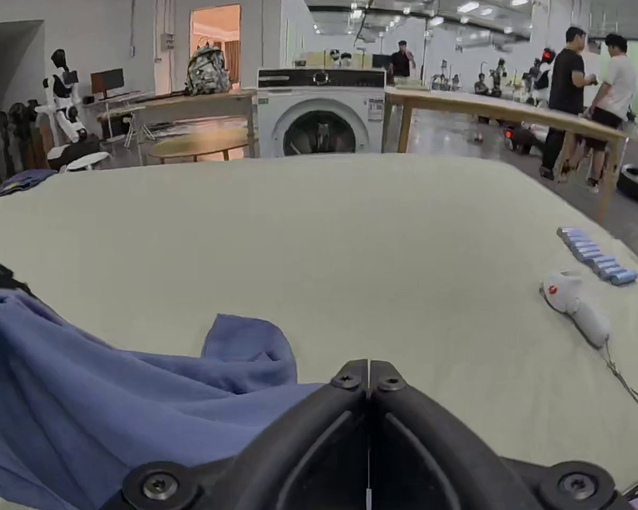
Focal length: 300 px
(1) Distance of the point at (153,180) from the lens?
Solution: 777 millimeters, roughly.
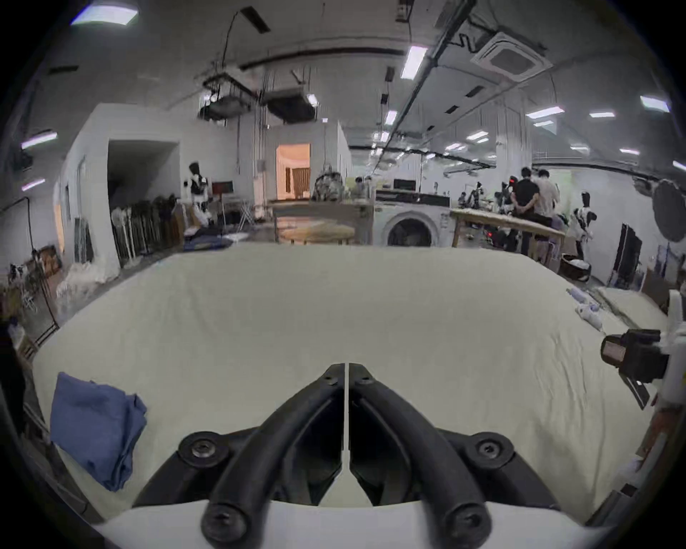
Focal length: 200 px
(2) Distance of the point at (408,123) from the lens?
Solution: 6538 millimeters, roughly.
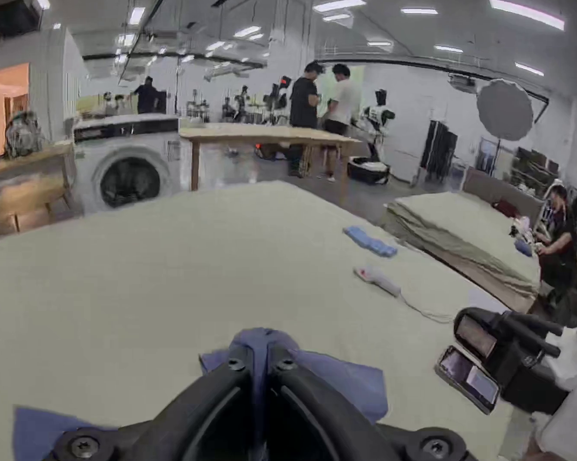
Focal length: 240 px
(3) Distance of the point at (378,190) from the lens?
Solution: 3702 millimeters, roughly.
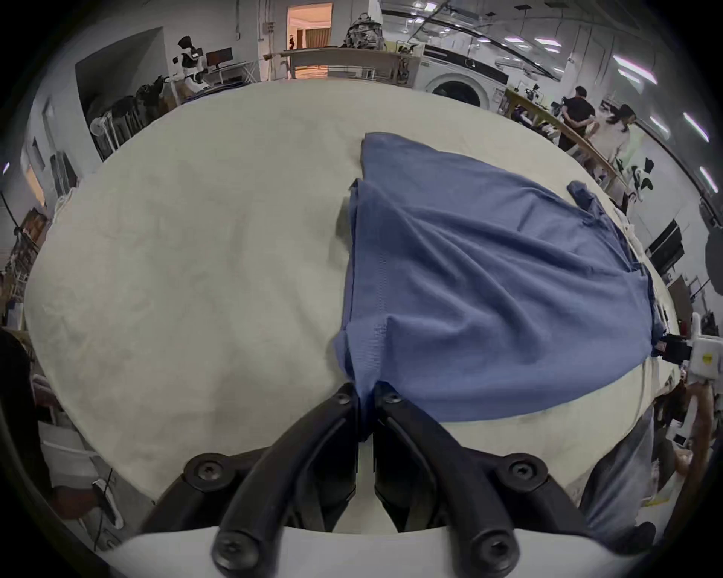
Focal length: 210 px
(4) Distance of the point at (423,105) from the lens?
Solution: 388 millimeters, roughly.
